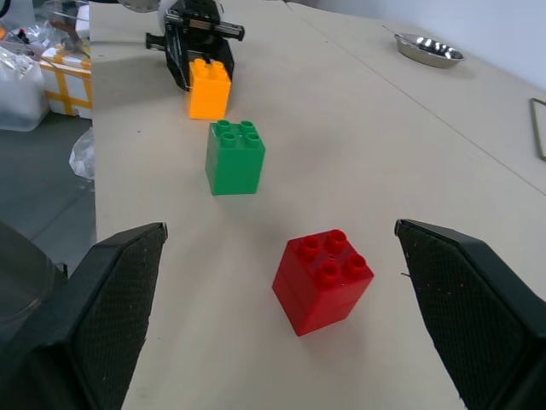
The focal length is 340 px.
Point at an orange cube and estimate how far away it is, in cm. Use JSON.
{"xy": [207, 97], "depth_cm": 28.8}
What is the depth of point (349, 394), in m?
0.151
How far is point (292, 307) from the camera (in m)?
0.167
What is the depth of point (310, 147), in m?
0.306
